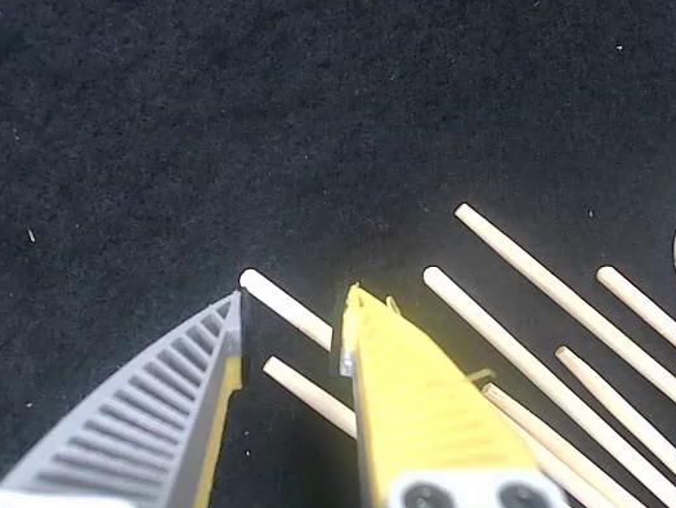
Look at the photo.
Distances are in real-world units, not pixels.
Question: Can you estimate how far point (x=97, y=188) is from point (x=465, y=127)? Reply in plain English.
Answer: roughly 111 millimetres

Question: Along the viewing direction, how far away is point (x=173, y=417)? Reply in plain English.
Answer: About 91 millimetres from the camera.

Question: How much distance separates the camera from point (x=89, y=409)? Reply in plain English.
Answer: It's 91 millimetres away.

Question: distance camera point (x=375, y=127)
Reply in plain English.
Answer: The camera is 178 millimetres from point (x=375, y=127).

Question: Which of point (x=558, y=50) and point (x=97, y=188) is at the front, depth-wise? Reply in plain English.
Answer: Point (x=97, y=188) is closest.

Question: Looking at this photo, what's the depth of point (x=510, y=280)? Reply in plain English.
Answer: The depth is 178 millimetres.

